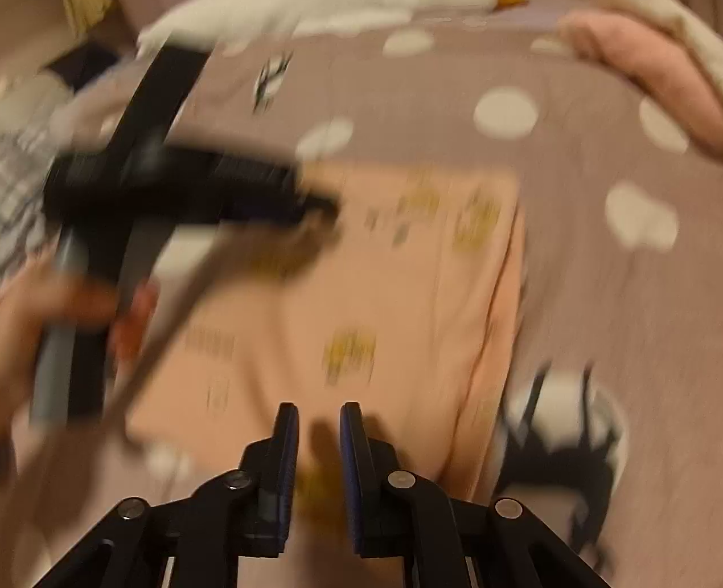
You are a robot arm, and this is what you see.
**Tell me if the point at (520,237) is nearer to the camera than 0.14 meters.**
Nope

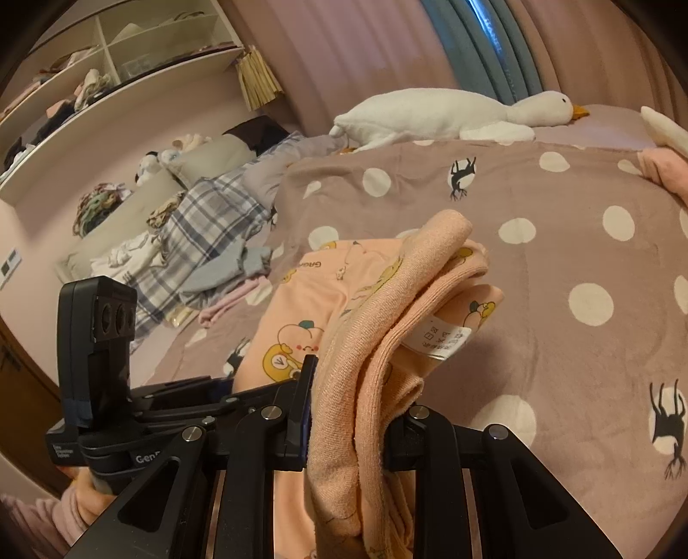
**Tell me if the point at (376,302) is nearer to the camera than 0.2 meters.**
Yep

